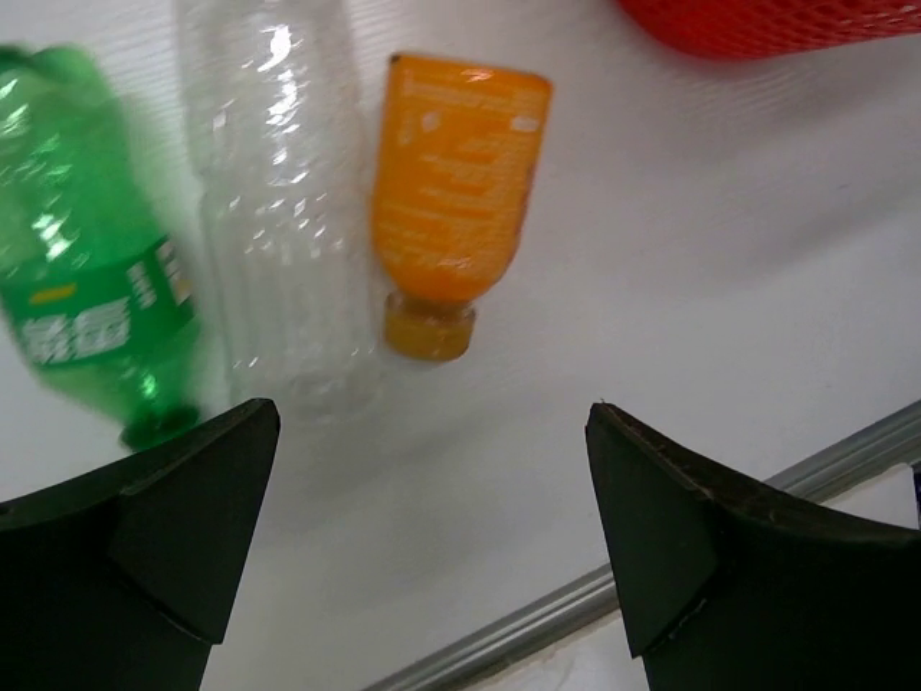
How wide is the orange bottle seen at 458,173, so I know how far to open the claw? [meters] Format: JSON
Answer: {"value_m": 0.058}
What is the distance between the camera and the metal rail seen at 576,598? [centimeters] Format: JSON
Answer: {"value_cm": 33.3}
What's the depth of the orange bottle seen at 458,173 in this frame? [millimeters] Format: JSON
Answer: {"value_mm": 199}
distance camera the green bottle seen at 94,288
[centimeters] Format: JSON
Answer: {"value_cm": 18.6}
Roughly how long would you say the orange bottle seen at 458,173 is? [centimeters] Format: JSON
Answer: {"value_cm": 11.6}
